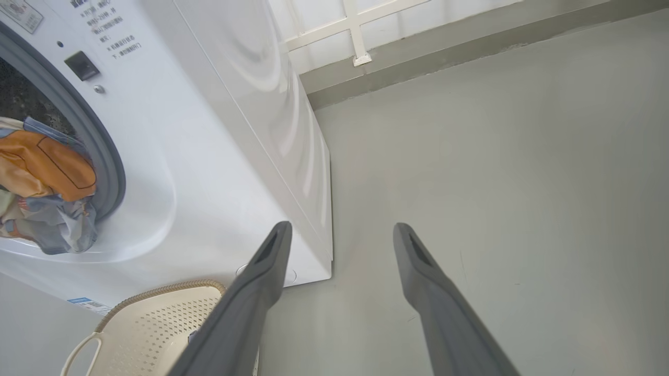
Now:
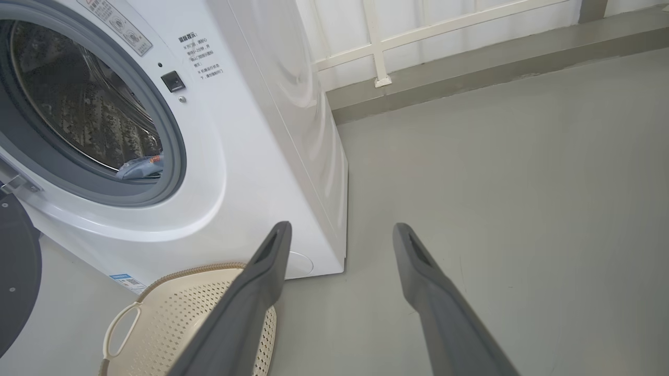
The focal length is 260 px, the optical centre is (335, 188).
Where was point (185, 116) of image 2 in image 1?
[109, 113]
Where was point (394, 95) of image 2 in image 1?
[375, 73]
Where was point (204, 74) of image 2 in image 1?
[116, 51]
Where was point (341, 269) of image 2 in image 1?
[327, 275]
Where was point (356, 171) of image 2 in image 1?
[339, 160]
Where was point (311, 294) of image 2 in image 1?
[296, 304]
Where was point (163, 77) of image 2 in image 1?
[67, 61]
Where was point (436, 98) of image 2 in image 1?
[420, 75]
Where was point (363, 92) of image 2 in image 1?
[341, 72]
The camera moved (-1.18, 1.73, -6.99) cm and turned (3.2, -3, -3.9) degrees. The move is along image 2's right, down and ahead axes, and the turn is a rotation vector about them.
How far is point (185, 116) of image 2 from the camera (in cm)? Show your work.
Same point in image 1: (109, 113)
Lens distortion: too large to triangulate
Depth ≈ 33.8 cm
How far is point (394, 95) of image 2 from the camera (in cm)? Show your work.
Same point in image 1: (375, 73)
Lens distortion: small
Without the rotation = (375, 73) rotated by (-3.2, 3, 3.9) degrees = (395, 92)
Shift in y = 92 - 95 = -3 px, too small to triangulate
Depth ≈ 99.7 cm
